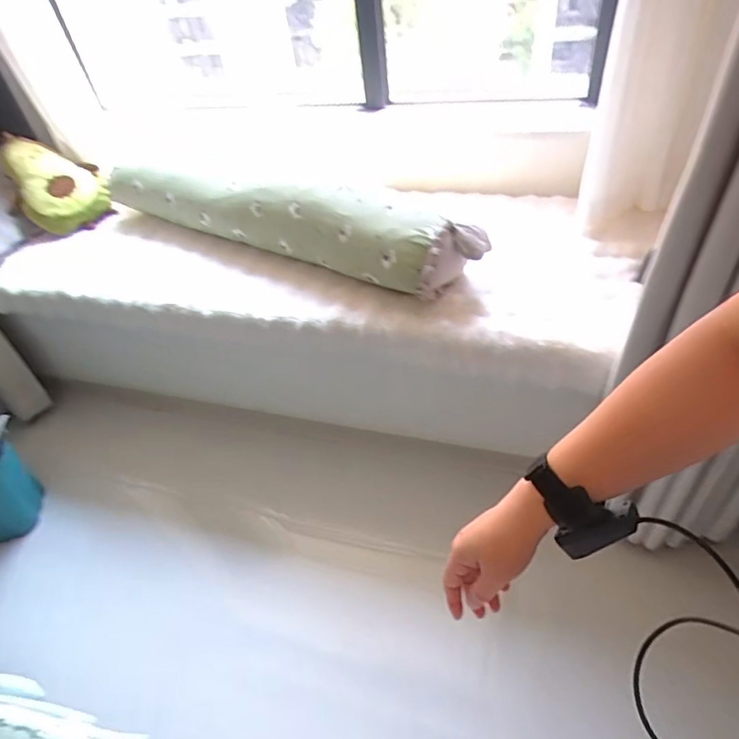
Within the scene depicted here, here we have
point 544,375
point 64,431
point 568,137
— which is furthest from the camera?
point 64,431

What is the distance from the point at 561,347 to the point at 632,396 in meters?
0.65

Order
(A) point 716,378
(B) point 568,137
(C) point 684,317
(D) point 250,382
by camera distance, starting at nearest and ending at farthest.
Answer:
(A) point 716,378 < (C) point 684,317 < (D) point 250,382 < (B) point 568,137

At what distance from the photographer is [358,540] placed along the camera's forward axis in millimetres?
1729

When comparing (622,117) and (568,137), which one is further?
(568,137)

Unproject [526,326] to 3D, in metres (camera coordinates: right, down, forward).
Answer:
(0.318, -0.087, 1.048)

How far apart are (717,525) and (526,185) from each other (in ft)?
3.04

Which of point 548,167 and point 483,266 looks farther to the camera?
point 548,167

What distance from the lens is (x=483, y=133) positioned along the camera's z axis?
137.4cm

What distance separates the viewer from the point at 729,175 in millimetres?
668

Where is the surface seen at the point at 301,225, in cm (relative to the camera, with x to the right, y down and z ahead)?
(-15.4, -32.8, 118.0)

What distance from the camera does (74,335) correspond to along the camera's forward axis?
55.44 inches

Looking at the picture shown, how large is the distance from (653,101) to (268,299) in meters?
0.94

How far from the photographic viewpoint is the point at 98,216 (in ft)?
4.99

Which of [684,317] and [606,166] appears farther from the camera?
[606,166]

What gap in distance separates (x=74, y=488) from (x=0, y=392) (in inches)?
14.93

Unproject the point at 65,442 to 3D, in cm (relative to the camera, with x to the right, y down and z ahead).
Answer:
(-97.9, 23.7, 167.6)

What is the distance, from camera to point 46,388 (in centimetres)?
163.3

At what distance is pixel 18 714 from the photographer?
671 millimetres

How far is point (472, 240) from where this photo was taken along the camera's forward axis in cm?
108.0

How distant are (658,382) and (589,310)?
74.8 cm

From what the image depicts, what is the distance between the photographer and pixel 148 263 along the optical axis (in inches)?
53.23

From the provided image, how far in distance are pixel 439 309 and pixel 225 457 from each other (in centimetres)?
88.5
